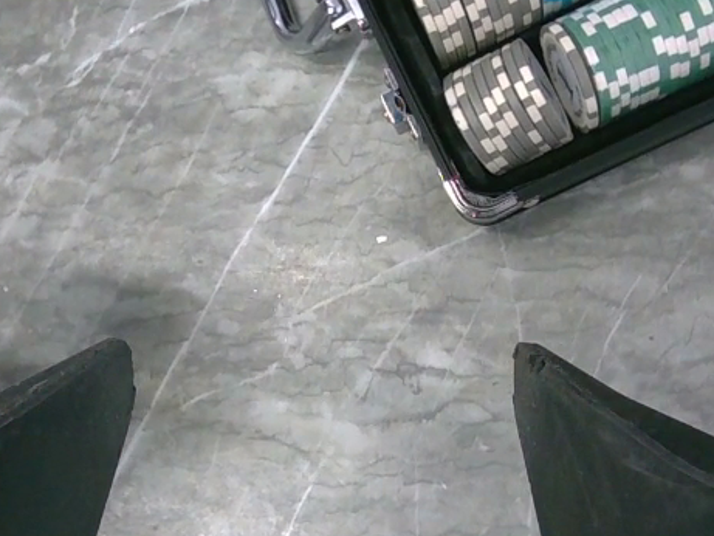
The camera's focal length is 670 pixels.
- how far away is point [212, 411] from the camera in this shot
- around 27.9 centimeters
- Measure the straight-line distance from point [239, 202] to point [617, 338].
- around 15.9 centimeters
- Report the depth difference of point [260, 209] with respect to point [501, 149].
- around 5.7 centimeters
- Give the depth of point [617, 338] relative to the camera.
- around 25.1 centimeters
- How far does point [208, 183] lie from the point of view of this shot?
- around 28.7 centimeters
